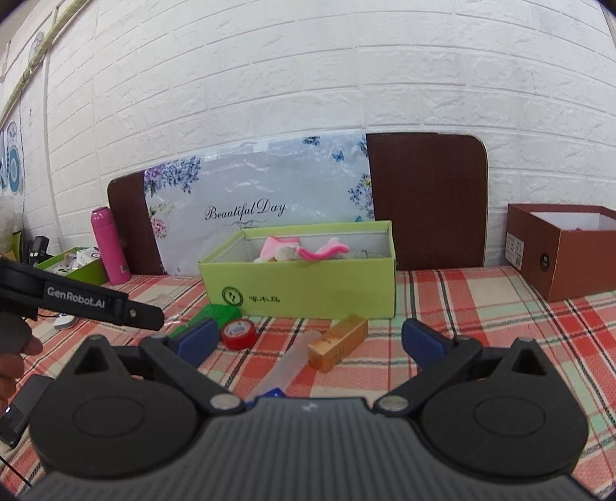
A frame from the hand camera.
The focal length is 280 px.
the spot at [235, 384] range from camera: 11.0 inches
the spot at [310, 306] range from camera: 15.0 inches
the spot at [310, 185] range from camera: 19.2 inches
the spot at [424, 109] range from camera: 16.7 inches
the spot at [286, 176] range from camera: 19.3 inches
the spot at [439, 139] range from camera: 16.5 inches
